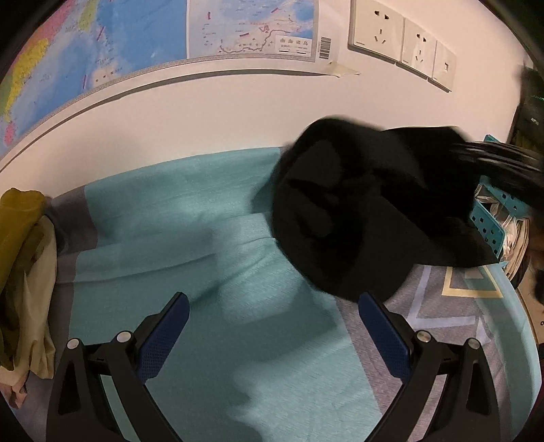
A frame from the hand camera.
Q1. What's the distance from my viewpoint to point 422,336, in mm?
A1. 61 mm

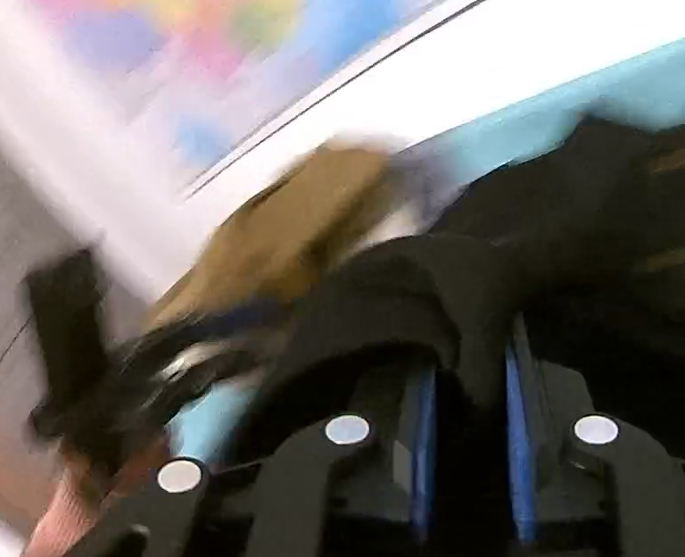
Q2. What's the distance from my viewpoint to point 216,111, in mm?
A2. 705 mm

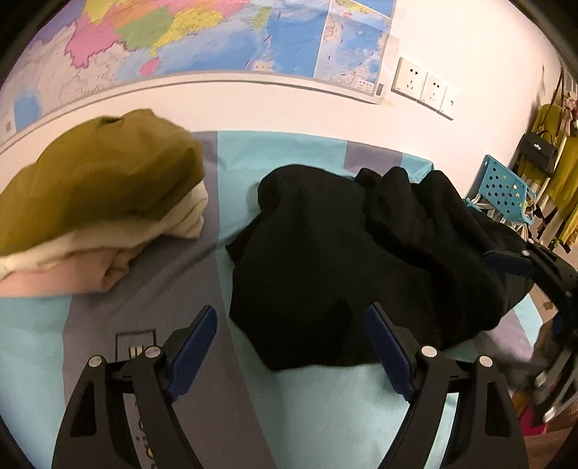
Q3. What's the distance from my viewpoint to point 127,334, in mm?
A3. 128 mm

